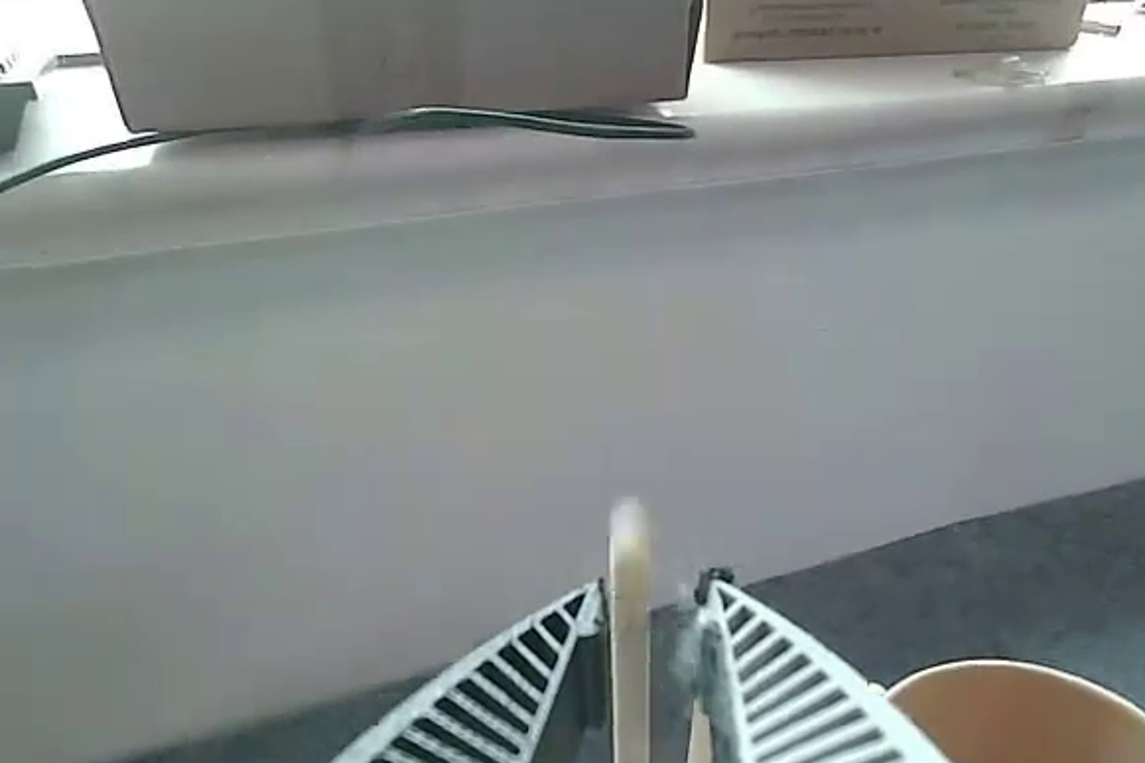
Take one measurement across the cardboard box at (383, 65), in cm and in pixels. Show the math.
True span: about 17.1 cm
Edges: (107, 65), (690, 65)
Span in pixels = 690 - 107 = 583 px
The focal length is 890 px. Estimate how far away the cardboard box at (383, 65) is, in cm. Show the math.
Depth = focal length * true span / span in pixels = 890 * 17.1 / 583 = 26.1 cm
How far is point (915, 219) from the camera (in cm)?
41.5
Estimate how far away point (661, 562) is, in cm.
47.8
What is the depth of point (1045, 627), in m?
0.48
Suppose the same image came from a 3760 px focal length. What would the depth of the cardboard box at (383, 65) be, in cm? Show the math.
Depth = focal length * true span / span in pixels = 3760 * 17.1 / 583 = 110.3 cm
